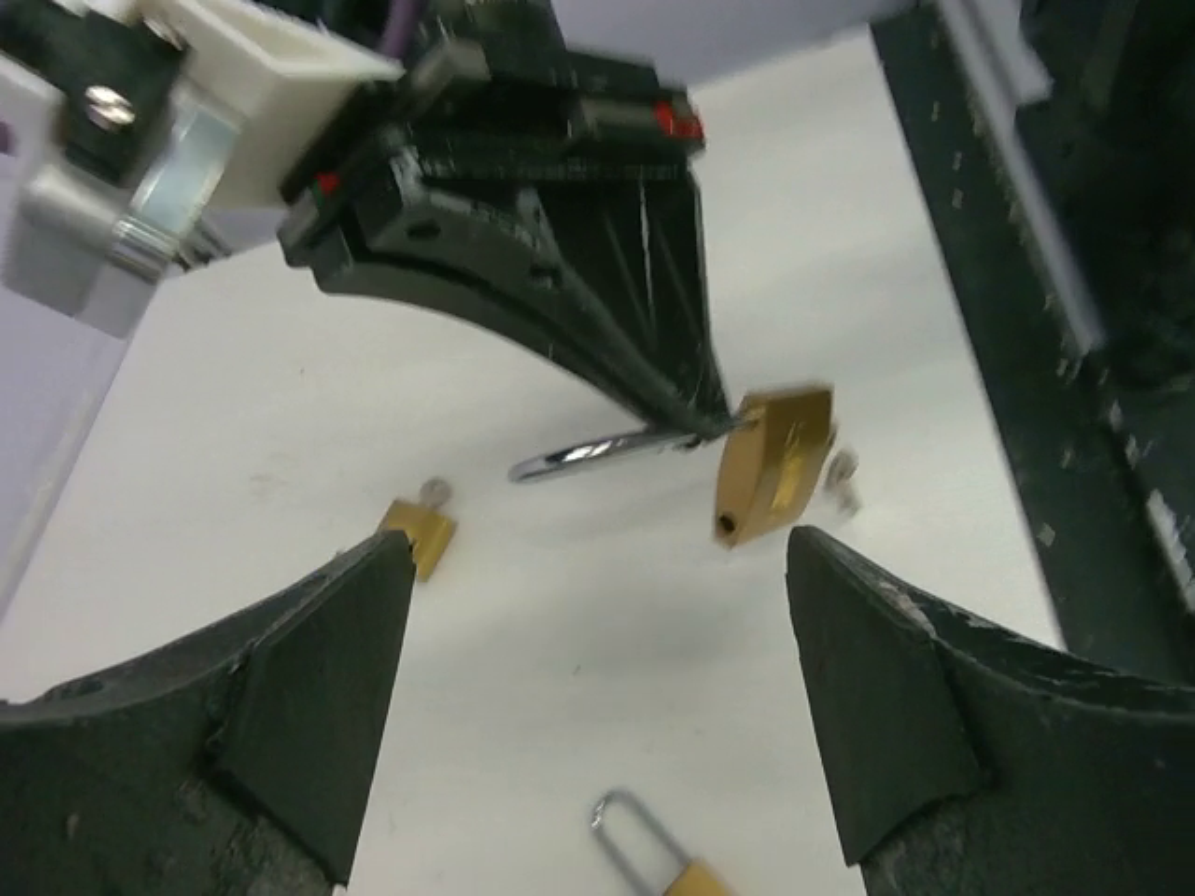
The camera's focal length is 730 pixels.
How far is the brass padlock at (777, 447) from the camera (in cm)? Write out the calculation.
True size ≈ 5.9 cm
Endpoints: (742, 542), (800, 386)
Size in the image = √((800 - 742)² + (542 - 386)²) = 166 px
Distance from the camera = focal length × true size / size in the image = 730 × 5.9 / 166 = 25.9 cm
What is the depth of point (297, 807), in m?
0.091
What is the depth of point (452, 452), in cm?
46.3
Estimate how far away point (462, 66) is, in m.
0.141
